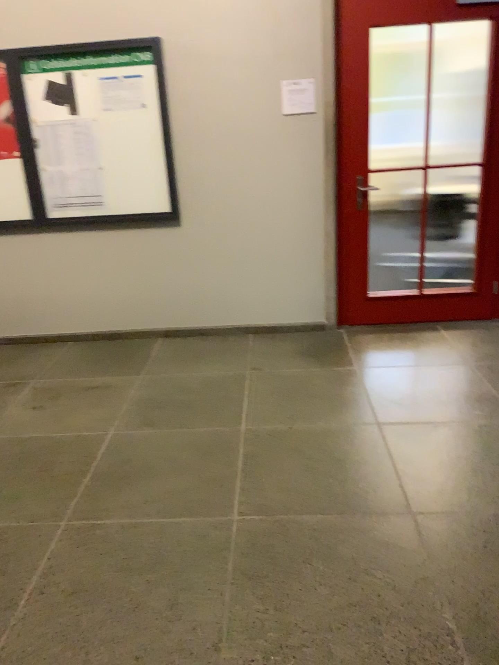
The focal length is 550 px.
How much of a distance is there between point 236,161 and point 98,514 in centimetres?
246

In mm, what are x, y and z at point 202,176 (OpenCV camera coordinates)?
(-311, -1013, 3768)

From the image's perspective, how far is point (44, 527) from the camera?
7.02 feet

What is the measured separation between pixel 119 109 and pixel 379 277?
2.13m

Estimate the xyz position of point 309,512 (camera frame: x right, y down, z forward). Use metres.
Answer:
(0.23, 0.72, 2.13)

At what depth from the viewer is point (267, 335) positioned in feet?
13.1

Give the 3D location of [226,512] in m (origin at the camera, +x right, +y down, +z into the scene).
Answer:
(-0.09, 0.73, 2.16)

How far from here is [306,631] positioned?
1.63m

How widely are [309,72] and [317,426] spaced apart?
2275 millimetres

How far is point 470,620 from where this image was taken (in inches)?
63.9

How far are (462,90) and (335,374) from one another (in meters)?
2.04

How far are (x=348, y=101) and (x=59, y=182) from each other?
6.60 feet

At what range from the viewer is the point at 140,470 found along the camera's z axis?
2.47 metres

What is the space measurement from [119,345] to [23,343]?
783mm

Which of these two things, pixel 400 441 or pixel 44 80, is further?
pixel 44 80

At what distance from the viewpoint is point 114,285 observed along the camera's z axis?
4027mm

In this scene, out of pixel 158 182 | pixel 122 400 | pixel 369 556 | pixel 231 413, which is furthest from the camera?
pixel 158 182

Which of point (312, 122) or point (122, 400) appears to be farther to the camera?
point (312, 122)

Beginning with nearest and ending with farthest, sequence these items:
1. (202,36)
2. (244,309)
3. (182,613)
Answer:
(182,613)
(202,36)
(244,309)

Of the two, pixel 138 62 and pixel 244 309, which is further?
pixel 244 309

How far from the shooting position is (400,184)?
3773 mm

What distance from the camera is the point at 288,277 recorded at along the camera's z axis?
3986 mm

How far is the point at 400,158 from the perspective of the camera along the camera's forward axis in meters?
3.72
